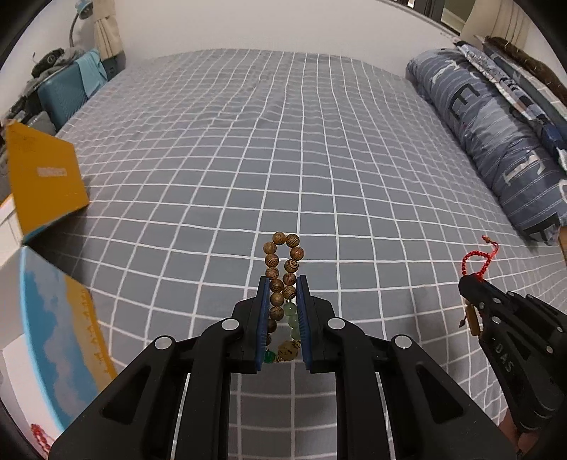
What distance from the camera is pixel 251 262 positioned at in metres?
0.239

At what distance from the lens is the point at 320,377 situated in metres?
0.172

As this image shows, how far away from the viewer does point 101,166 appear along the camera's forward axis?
324 millimetres

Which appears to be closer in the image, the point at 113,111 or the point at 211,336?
the point at 211,336

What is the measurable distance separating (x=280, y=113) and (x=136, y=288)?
18.34 inches

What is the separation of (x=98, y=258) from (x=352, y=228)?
1.138 feet

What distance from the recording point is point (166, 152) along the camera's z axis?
35.2cm

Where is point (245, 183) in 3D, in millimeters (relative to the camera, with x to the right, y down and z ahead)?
(-55, -72, 314)

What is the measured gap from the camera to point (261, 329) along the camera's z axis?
7.4cm

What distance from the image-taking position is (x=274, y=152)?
0.369 m

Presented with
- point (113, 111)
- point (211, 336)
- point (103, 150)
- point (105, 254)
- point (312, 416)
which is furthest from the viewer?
point (113, 111)

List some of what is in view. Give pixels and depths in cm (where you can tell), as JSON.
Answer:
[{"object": "red cord", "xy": [476, 257]}, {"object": "orange box", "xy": [42, 177]}, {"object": "wooden bead bracelet", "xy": [284, 262]}, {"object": "grey checked bedspread", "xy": [248, 159], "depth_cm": 35.1}, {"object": "rolled blue striped quilt", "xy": [496, 142]}, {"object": "teal suitcase", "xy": [60, 95]}]

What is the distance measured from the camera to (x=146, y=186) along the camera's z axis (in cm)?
29.5

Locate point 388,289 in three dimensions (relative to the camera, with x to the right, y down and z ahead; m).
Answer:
(0.127, 0.068, 0.231)

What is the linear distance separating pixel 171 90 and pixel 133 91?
20.3 centimetres

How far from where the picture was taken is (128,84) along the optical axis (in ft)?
1.837

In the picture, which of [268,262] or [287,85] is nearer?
[268,262]

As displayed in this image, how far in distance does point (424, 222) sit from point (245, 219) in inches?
11.18
